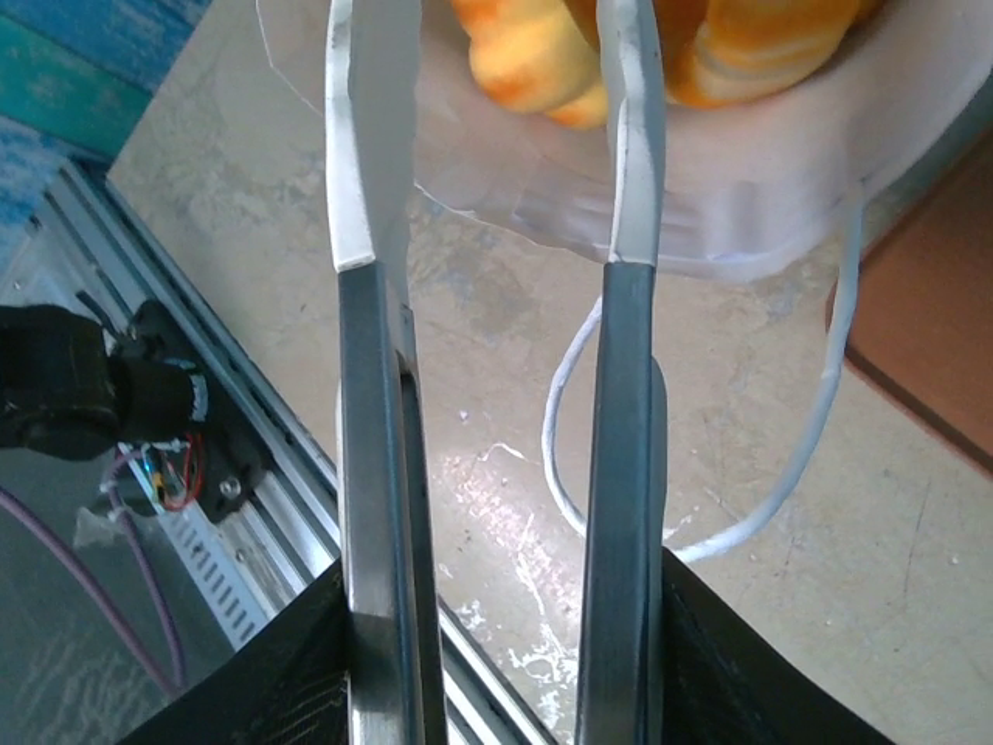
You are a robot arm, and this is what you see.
Question: Along the gripper's forward direction, how far do the fingertips have left to the brown tray @ (922, 332), in cm? Reply in plain English.
Answer: Depth-wise, along the approach, the brown tray @ (922, 332) lies in front of the fingers by 19 centimeters.

Question: sideways offset the brown tray @ (922, 332) vs gripper
Measure in cm. Reply in plain English.
Answer: Measured sideways from the fingers, the position of the brown tray @ (922, 332) is 19 centimeters right.

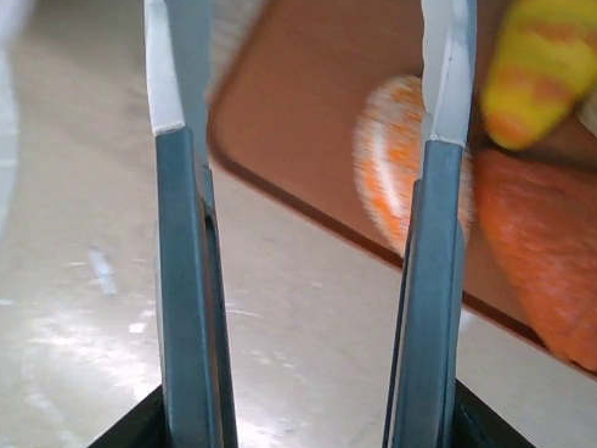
Question: Along the gripper's forward direction, how far do the fingertips have left to the glossy orange-yellow plastic loaf @ (555, 50), in cm? Reply in plain English.
Answer: Depth-wise, along the approach, the glossy orange-yellow plastic loaf @ (555, 50) lies in front of the fingers by 21 centimeters.

Question: sideways offset the glossy orange-yellow plastic loaf @ (555, 50) vs gripper
Measure in cm. Reply in plain English.
Answer: Measured sideways from the fingers, the position of the glossy orange-yellow plastic loaf @ (555, 50) is 14 centimeters right.

